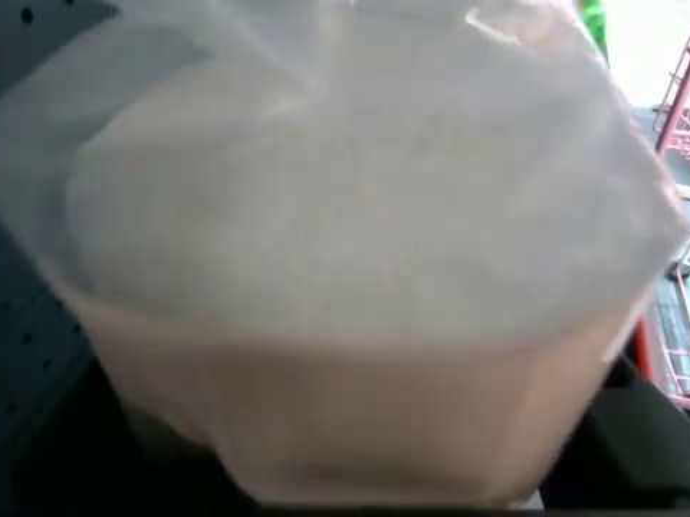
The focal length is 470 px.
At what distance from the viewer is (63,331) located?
25.4 centimetres

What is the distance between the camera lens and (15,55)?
0.675 feet

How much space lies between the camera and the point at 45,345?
242 mm

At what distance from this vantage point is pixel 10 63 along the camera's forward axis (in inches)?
8.03

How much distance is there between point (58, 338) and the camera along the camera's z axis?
250 mm

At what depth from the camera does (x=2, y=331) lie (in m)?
0.216

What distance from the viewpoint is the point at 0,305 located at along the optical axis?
0.700ft

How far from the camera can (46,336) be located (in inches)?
9.53

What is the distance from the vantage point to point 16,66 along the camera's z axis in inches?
8.11
